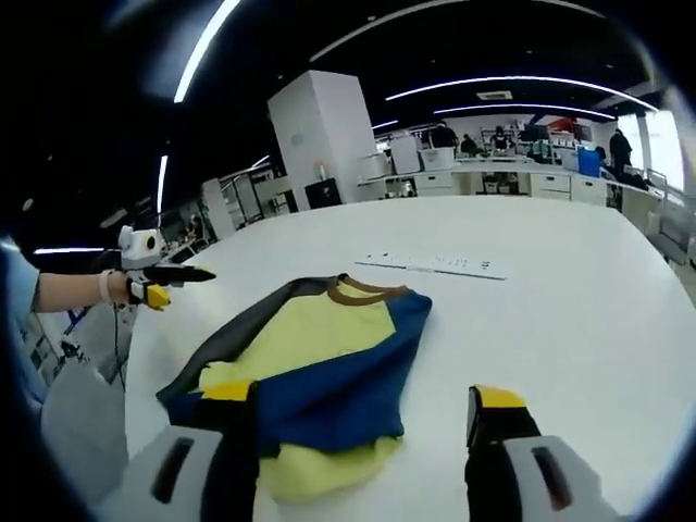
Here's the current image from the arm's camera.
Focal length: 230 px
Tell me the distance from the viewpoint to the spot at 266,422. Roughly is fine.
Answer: 135 millimetres
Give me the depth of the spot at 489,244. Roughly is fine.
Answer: 402 millimetres
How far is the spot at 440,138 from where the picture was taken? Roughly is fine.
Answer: 3294 millimetres
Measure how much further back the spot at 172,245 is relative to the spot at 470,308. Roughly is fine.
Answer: 3636 millimetres
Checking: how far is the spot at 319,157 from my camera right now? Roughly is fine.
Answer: 2564 millimetres
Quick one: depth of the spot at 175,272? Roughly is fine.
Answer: 318 millimetres
